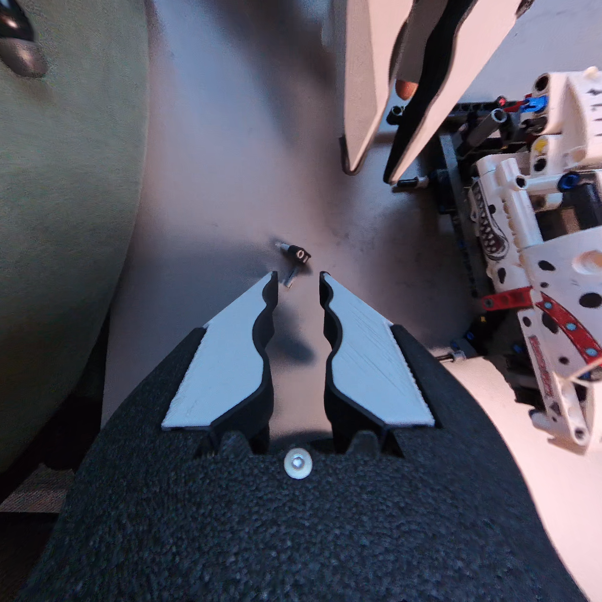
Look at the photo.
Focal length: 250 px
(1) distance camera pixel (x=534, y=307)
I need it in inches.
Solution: around 4.2 inches
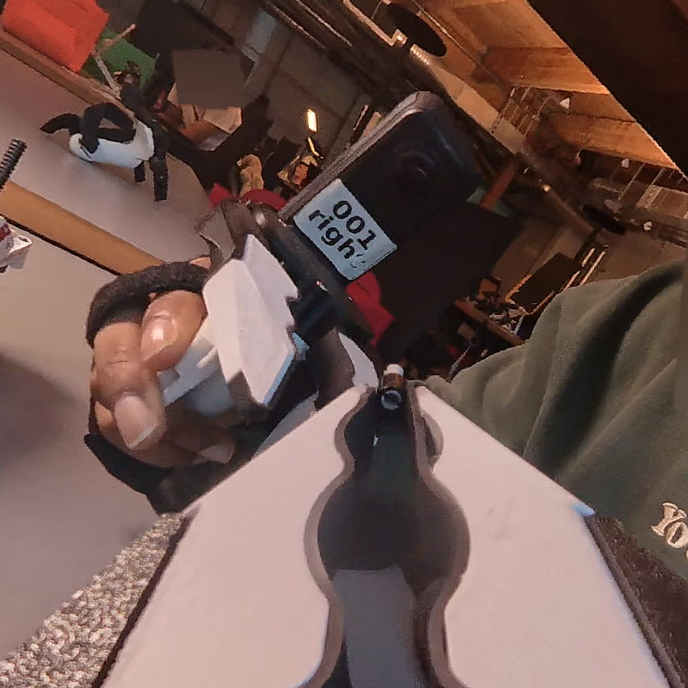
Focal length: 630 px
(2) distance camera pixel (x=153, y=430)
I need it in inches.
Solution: around 8.7 inches
